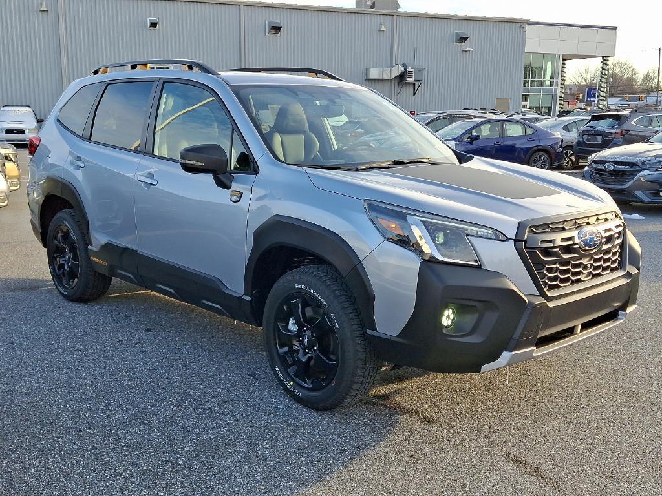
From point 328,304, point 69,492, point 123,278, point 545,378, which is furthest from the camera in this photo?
point 123,278

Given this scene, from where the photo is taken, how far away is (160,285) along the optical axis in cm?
466

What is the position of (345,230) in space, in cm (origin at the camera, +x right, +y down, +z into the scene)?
(7, -9, 340)

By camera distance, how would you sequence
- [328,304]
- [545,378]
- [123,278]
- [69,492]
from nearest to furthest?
[69,492], [328,304], [545,378], [123,278]

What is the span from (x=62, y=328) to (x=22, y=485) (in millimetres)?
2284

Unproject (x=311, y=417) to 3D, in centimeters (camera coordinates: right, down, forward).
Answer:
(-10, 88, 365)

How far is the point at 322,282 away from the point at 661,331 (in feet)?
9.67

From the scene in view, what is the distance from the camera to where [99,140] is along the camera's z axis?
17.3 feet

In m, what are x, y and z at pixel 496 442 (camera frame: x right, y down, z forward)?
(0.80, 0.94, 3.38)

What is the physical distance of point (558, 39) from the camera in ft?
192

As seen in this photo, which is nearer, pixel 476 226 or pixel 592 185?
pixel 476 226

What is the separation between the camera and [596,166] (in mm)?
11656

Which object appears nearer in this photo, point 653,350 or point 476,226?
point 476,226

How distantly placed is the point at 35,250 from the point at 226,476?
19.2 feet

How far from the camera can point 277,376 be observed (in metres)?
3.87

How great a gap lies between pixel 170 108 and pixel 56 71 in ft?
97.6

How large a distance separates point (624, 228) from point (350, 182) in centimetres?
160

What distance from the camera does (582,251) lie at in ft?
11.4

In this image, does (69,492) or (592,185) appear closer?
(69,492)

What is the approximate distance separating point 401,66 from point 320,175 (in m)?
33.5

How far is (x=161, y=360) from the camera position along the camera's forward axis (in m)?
4.48

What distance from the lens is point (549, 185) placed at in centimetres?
409

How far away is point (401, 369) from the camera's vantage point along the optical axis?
4305 millimetres
